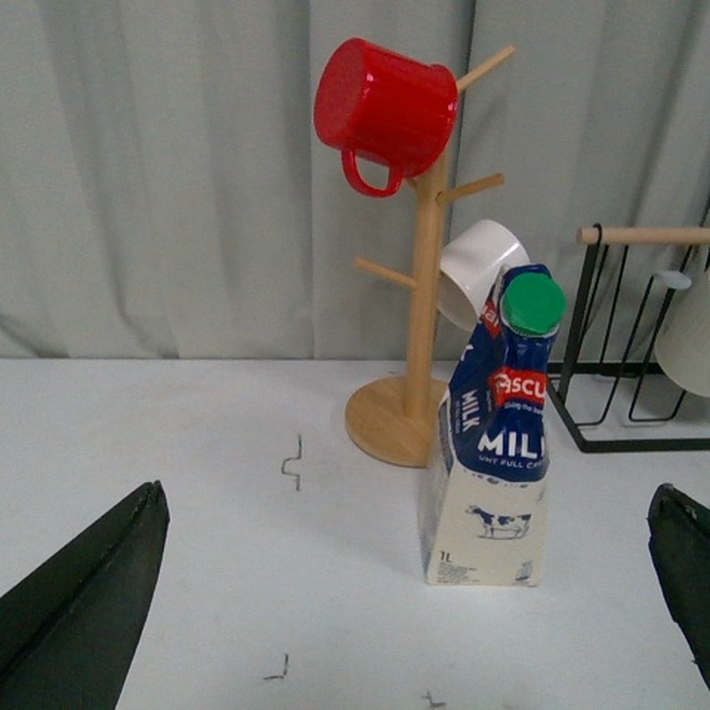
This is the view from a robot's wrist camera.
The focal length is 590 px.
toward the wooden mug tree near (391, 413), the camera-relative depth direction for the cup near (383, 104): farther
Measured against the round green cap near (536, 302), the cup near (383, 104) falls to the left in the image.
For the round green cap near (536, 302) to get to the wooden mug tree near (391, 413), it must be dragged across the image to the left.
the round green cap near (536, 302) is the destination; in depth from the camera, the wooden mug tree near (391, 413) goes closer
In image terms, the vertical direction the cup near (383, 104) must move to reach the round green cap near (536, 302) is down.
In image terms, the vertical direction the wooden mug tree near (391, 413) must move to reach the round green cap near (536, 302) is up.
